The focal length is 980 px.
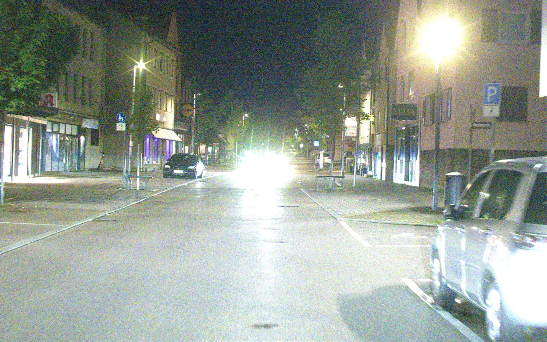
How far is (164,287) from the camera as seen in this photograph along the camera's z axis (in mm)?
11288

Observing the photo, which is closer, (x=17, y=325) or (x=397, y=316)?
(x=17, y=325)

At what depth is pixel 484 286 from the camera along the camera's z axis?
26.2ft

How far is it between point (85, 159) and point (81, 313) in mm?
53011

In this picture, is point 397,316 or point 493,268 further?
point 397,316

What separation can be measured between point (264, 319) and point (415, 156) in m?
41.1

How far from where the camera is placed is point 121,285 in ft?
37.8

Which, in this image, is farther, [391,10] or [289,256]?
[391,10]

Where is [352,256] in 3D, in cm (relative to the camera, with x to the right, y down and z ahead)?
(125, 138, 1519)

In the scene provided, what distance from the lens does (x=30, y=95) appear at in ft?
82.1

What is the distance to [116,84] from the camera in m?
67.2

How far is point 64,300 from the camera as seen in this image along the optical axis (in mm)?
10166

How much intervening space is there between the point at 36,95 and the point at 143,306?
15704 millimetres

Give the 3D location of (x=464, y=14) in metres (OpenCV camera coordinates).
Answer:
(7.30, -5.75, 37.02)

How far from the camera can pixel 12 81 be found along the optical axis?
78.8 ft

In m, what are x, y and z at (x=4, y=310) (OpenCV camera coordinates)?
(-2.61, 1.39, 9.54)

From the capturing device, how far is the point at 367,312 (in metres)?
9.79

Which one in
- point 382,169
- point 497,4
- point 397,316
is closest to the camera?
point 397,316

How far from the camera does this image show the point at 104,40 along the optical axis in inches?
2530

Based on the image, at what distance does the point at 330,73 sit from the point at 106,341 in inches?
1339

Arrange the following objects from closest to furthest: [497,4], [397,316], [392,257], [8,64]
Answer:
[397,316] < [392,257] < [8,64] < [497,4]

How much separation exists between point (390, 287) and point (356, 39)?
30897 millimetres

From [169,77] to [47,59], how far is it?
1911 inches
